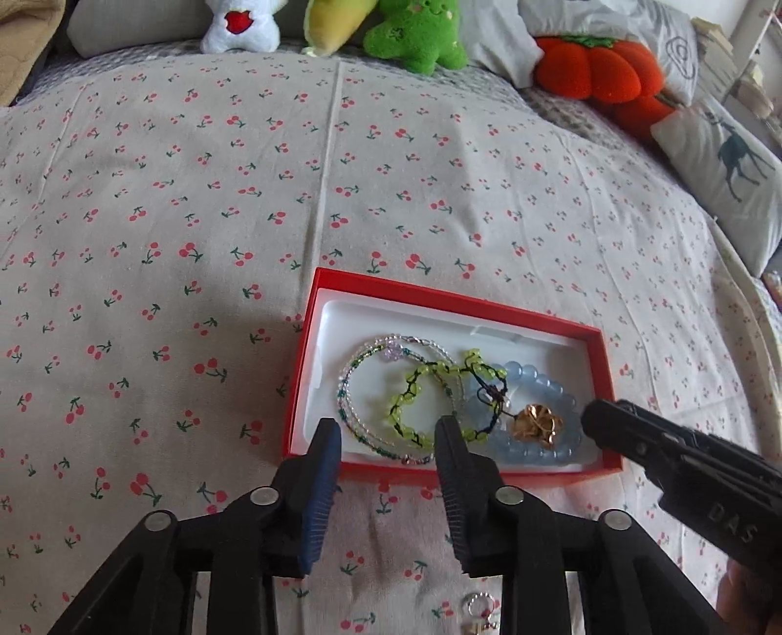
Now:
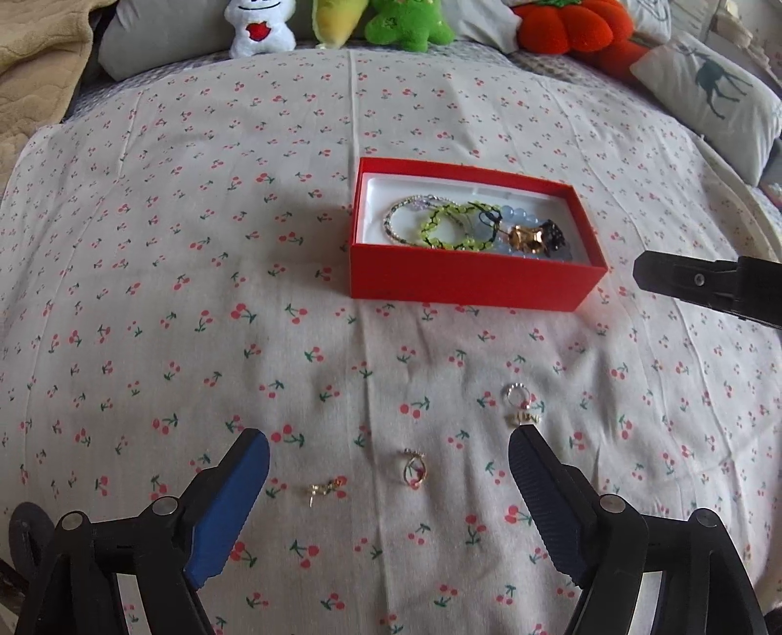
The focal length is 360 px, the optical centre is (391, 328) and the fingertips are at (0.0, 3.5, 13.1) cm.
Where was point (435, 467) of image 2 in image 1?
out of view
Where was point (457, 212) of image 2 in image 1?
[446, 372]
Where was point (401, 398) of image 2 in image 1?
[343, 616]
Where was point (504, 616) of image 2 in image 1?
out of view
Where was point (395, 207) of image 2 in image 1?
[359, 359]
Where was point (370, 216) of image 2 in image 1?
[319, 374]
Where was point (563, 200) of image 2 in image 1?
[583, 344]
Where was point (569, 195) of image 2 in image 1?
[591, 339]
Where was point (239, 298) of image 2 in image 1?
[139, 464]
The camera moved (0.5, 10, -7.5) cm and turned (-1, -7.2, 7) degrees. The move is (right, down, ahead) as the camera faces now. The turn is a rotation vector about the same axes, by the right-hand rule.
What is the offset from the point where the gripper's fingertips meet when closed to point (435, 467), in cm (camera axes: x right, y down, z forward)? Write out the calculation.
In image 1: out of view, so can't triangulate
Estimated depth ≈ 19.6 cm
Right of the camera ≈ 2.5 cm
Down from the camera ≈ 8.0 cm
Offset = (right, down, depth) - fingertips = (2.5, 8.0, 19.6) - (0.0, 3.5, 13.1) = (2.5, 4.5, 6.5) cm
Between the fingers? no
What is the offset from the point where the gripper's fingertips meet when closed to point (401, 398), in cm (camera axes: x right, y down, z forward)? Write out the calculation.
In image 1: (343, 616)
Lens distortion: too large to triangulate
Estimated depth ≈ 21.4 cm
Right of the camera = (x - centre x) · depth / focal length = (401 - 391) · 21.4 / 360 = 0.6 cm
Down from the camera = (y - centre y) · depth / focal length = (398 - 328) · 21.4 / 360 = 4.2 cm
Offset = (right, down, depth) - fingertips = (0.6, 4.2, 21.4) - (0.0, 3.5, 13.1) = (0.6, 0.7, 8.3) cm
Between the fingers? no
